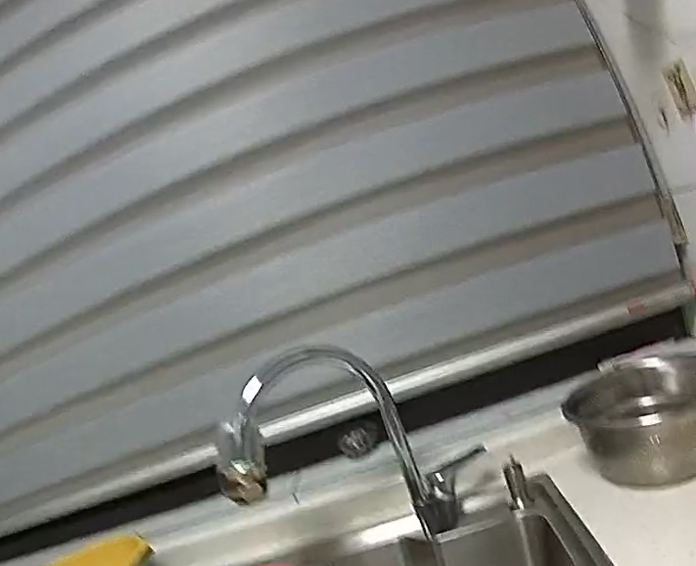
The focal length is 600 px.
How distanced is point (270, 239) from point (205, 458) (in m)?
0.396

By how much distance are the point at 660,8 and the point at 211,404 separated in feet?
3.196

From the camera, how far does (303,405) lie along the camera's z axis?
100.7cm

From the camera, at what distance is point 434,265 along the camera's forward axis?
991mm

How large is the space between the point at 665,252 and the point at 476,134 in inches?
14.97

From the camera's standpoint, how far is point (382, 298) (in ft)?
3.261

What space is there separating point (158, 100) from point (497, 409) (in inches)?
31.35

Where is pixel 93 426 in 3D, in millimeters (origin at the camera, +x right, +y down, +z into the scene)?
(-464, 249, 1017)

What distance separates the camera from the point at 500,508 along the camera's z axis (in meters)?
0.835

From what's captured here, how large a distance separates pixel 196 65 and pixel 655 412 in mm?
925

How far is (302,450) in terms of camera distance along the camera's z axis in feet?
3.394

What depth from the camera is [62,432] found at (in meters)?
1.020

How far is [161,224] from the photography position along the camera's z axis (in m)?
1.009

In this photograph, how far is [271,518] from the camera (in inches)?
37.39

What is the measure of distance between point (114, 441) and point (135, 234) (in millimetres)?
377

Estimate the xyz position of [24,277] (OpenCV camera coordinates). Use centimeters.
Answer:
(-59.2, -3.6, 102.1)

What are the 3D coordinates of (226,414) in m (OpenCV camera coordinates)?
(-0.208, 0.223, 1.007)

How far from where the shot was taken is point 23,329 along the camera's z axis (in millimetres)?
1021

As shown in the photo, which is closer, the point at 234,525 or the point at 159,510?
the point at 234,525
